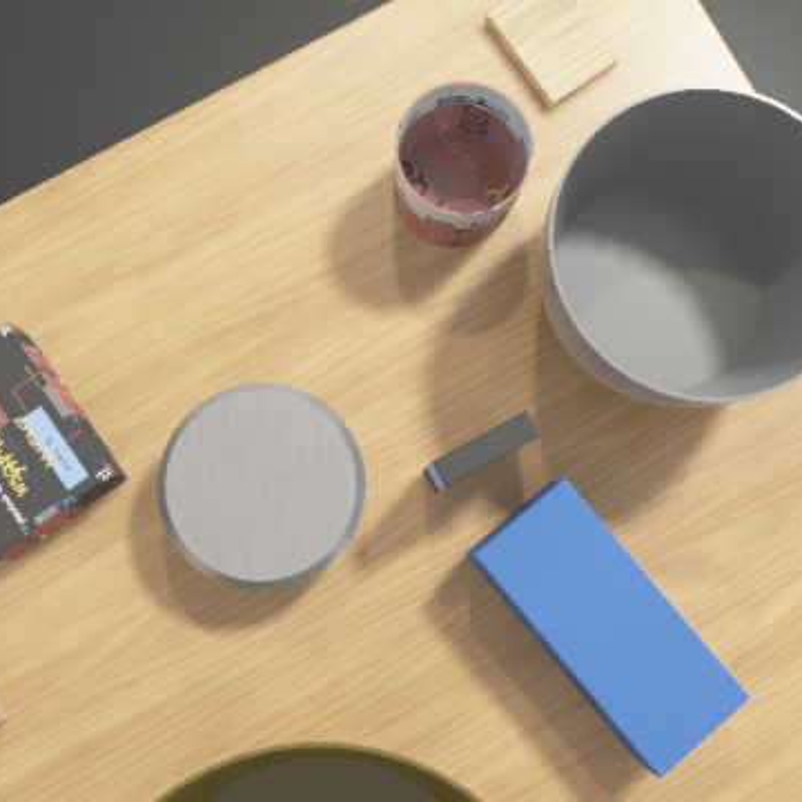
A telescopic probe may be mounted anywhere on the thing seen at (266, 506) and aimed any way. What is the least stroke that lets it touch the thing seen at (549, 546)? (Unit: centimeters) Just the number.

4.7

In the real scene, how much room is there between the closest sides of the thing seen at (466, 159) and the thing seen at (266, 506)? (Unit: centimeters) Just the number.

8.7

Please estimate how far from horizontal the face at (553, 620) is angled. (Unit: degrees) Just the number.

0

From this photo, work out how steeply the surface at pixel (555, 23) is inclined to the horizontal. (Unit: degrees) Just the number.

0

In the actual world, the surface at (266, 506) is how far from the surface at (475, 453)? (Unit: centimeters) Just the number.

8.8

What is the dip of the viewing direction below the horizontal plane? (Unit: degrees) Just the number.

83

